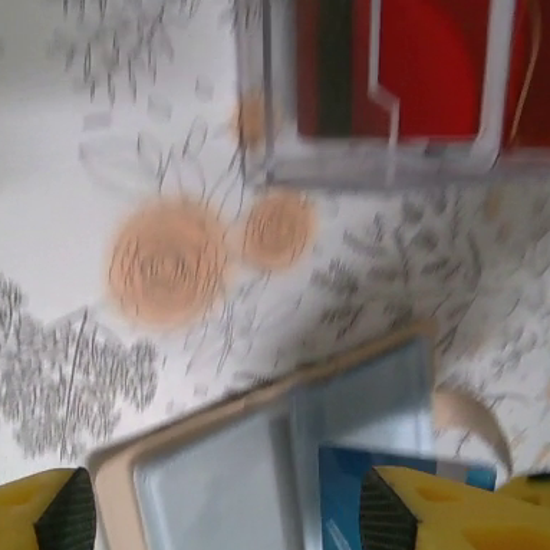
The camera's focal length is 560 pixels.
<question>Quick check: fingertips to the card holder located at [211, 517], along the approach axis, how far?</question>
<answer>0.082 m.</answer>
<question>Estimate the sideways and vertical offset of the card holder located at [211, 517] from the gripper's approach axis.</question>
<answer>Left 0.004 m and down 0.097 m.</answer>
